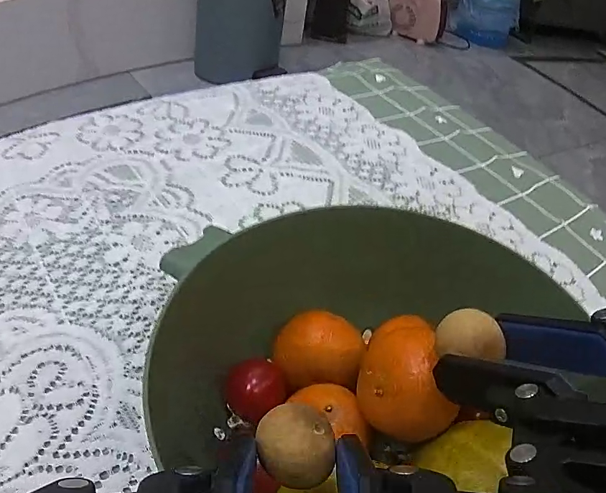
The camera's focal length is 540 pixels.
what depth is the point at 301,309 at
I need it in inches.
10.3

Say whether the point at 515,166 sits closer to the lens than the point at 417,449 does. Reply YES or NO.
NO

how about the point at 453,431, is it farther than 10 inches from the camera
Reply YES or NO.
NO

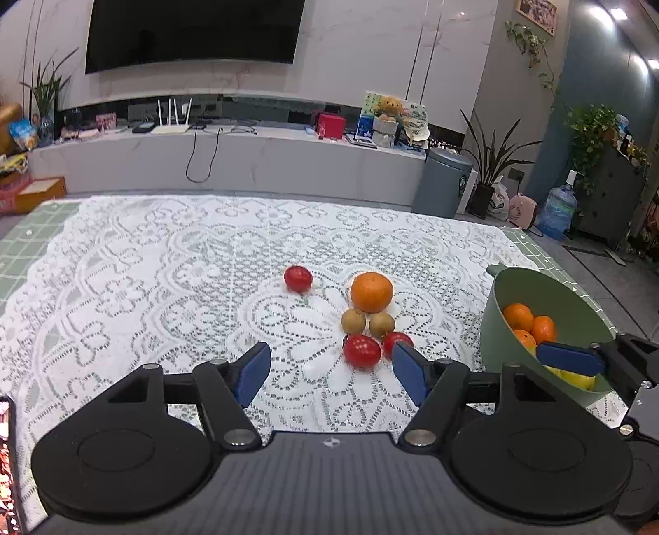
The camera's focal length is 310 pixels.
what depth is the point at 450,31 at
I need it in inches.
52.5

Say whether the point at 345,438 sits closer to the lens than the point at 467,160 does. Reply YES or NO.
YES

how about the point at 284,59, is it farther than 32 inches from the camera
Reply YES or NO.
YES

